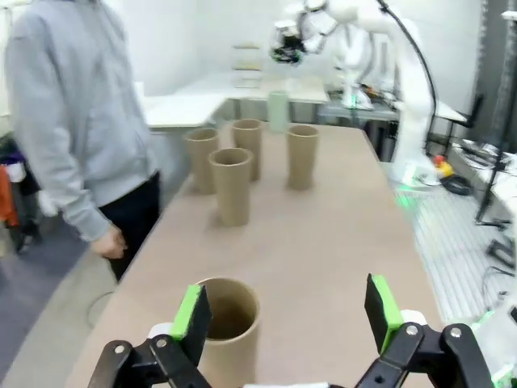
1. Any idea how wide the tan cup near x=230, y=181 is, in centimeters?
7.1 centimeters
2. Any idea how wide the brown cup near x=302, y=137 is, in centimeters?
6.9 centimeters
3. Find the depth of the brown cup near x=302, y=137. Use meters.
0.697 meters
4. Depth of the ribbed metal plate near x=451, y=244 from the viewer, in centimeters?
78.6 centimeters
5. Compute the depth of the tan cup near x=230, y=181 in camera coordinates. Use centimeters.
58.1 centimeters
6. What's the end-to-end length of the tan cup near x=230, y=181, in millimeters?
171 millimeters
